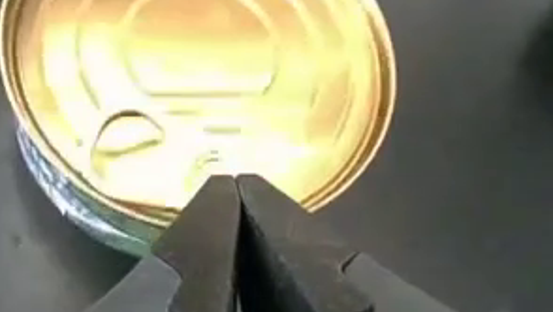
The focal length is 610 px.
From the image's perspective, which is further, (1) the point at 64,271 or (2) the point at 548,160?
(2) the point at 548,160

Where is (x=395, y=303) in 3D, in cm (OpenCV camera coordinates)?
(1.2, 1.5, 6.7)

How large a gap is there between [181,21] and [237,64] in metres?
0.015

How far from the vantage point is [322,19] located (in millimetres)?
129

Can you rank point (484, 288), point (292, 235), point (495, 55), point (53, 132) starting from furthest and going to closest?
point (495, 55)
point (484, 288)
point (53, 132)
point (292, 235)

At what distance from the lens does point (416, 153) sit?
17.6cm

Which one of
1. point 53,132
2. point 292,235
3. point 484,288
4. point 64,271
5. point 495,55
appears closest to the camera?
point 292,235

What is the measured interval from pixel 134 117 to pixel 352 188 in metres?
0.072

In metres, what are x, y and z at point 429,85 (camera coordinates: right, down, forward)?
(0.044, -0.021, 0.186)

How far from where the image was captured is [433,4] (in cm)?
19.9

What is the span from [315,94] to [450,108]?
2.96 inches

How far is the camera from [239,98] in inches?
4.70

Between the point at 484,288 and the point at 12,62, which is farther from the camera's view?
the point at 484,288

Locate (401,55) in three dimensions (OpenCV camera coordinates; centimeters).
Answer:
(3.7, -3.0, 18.8)

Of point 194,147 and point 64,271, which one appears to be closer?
point 194,147

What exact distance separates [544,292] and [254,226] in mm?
114

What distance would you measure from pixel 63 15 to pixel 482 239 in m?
0.122

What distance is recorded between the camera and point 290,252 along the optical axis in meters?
0.077

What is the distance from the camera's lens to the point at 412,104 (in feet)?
0.596

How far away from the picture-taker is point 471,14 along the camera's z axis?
203 mm

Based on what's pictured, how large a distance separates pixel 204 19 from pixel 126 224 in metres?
0.044

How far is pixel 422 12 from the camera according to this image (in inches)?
7.76

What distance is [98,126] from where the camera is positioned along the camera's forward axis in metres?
0.111
